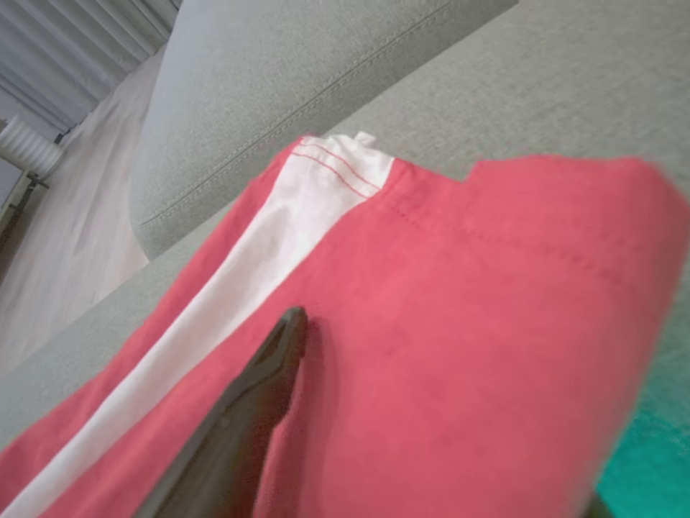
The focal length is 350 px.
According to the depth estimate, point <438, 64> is 0.2 m from the camera.
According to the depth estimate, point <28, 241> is 2.0 m from the camera.
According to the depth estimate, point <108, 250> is 1.3 m from the camera.
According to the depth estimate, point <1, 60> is 2.7 m from the camera.
